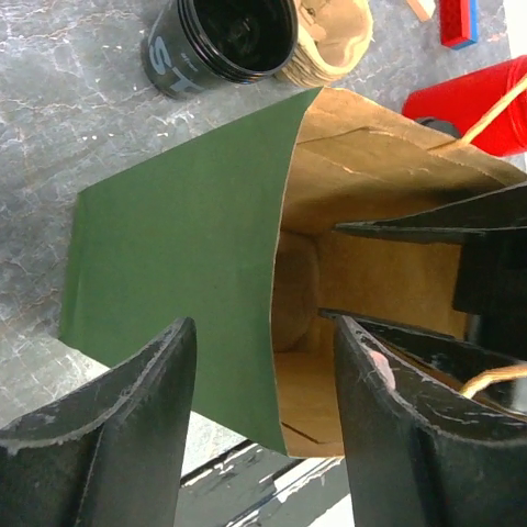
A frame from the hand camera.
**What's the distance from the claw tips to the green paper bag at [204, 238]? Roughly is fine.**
The green paper bag at [204, 238] is located 0.05 meters from the end effector's fingertips.

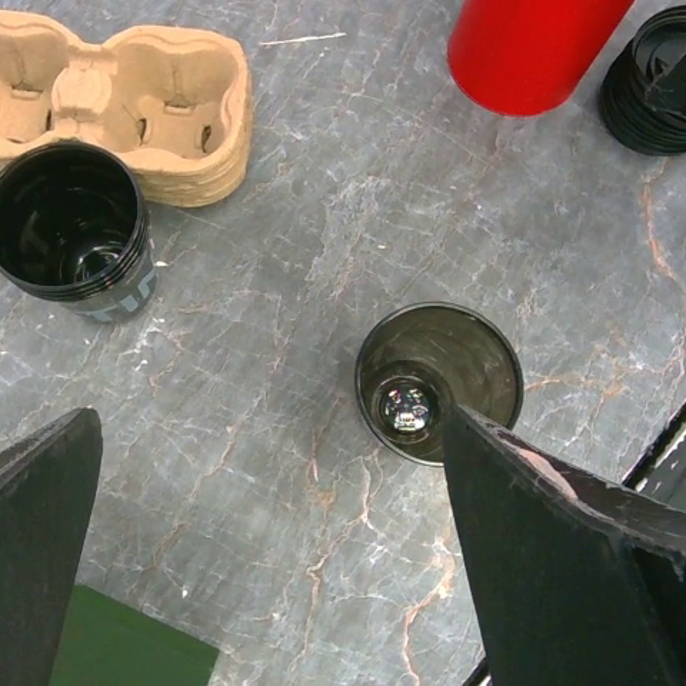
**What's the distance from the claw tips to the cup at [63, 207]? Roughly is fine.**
The cup at [63, 207] is located 0.29 meters from the end effector's fingertips.

